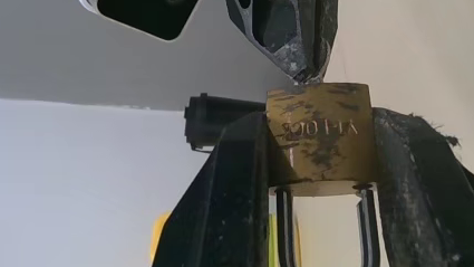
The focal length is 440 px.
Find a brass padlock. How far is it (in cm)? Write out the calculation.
Position in the image: (320, 122)
Endpoints: (277, 142), (373, 137)
Apparent size = √((373 - 277)² + (142 - 137)²) = 96 px
Real size ≈ 2.0 cm
Depth = focal length × real size / apparent size = 440 × 2.0 / 96 = 9.2 cm
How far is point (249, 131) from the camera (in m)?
0.09
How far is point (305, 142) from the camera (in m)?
0.09
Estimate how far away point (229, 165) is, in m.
0.07
